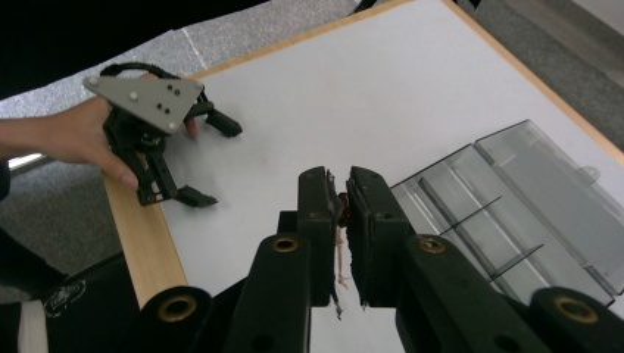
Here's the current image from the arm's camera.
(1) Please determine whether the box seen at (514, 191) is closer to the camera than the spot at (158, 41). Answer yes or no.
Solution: yes
